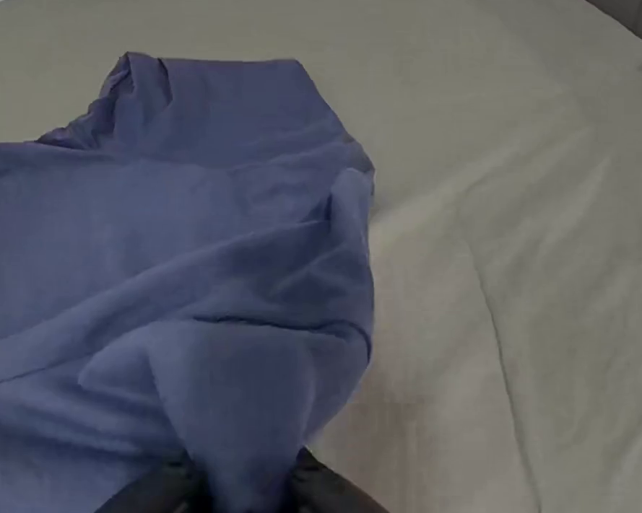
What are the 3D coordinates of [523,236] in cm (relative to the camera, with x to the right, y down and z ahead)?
(13.4, -1.4, 25.3)

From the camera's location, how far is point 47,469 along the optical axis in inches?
5.12

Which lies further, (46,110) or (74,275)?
(46,110)

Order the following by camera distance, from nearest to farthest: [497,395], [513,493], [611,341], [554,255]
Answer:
1. [513,493]
2. [497,395]
3. [611,341]
4. [554,255]

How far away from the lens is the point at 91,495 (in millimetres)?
128

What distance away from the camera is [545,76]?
38.8cm

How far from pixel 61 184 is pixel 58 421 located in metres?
0.16

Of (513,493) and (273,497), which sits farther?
(513,493)

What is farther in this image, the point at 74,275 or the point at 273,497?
the point at 74,275

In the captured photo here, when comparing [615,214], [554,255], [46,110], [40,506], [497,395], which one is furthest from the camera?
[46,110]

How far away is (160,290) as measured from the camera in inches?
7.25

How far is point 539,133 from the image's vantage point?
32.2 cm

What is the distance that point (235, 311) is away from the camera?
17.8cm

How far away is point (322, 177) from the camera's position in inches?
9.80

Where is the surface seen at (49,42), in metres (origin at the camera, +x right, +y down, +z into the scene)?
(-0.359, -0.302, 0.428)

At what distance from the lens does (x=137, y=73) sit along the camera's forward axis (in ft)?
0.94

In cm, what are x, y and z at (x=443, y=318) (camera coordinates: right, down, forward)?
(6.6, 3.3, 21.5)

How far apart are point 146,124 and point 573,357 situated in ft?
1.03

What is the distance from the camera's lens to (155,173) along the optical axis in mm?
240

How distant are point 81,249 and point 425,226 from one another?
0.678ft

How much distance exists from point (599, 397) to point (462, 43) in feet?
1.28

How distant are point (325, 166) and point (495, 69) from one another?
0.26 meters

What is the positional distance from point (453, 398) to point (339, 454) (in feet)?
0.20
